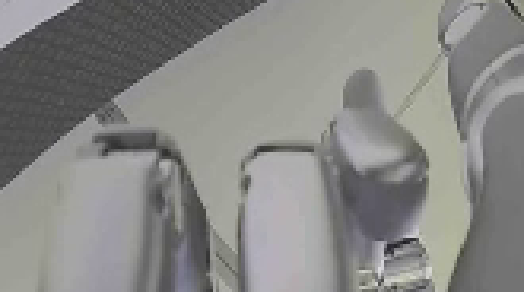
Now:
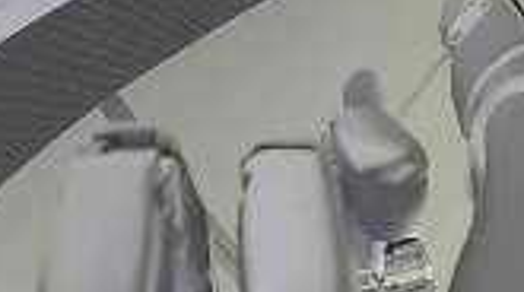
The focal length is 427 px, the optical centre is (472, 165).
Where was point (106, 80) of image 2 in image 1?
[96, 91]
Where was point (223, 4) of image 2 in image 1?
[213, 13]
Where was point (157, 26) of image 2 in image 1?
[146, 37]
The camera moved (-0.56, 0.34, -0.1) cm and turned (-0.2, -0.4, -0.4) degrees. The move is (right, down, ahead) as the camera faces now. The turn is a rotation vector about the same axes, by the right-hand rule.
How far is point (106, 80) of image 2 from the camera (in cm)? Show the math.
Same point in image 1: (96, 91)
Lens distortion: too large to triangulate
Estimated depth ≈ 24.1 cm
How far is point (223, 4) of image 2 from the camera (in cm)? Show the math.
Same point in image 1: (213, 13)
Lens distortion: too large to triangulate
Estimated depth ≈ 33.6 cm
